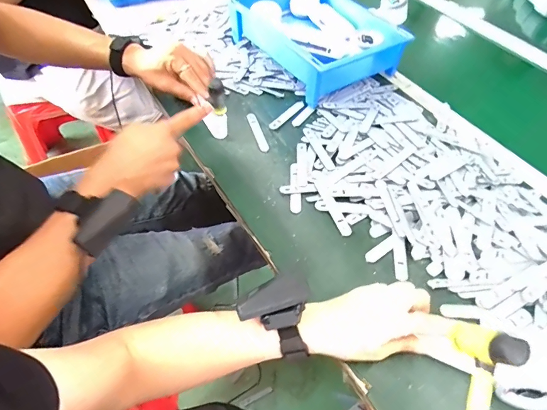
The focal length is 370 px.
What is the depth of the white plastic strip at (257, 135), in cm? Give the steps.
Edge pixels: (249, 113), (266, 152)
True span ≈ 7.1 cm
Span in the image = √((266 − 249)² + (152 − 113)²) = 43 px
Distance = focal length × true span / span in the image = 370 × 7.1 / 43 = 61.1 cm
